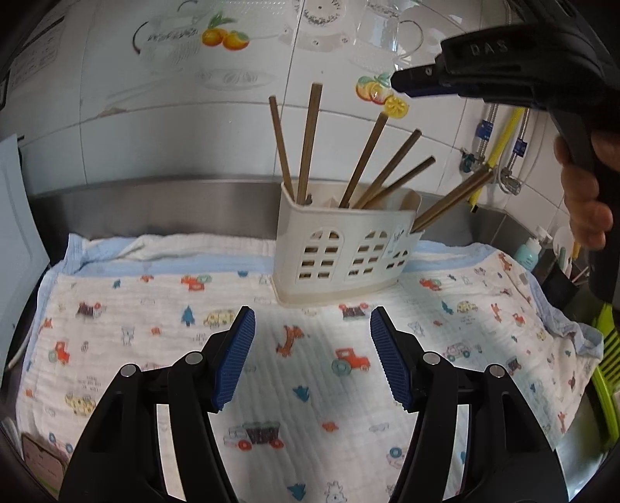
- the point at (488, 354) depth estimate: 26.8 cm
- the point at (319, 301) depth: 30.6 cm
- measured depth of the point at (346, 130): 32.8 cm
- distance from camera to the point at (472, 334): 29.9 cm
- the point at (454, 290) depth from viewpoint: 37.9 cm
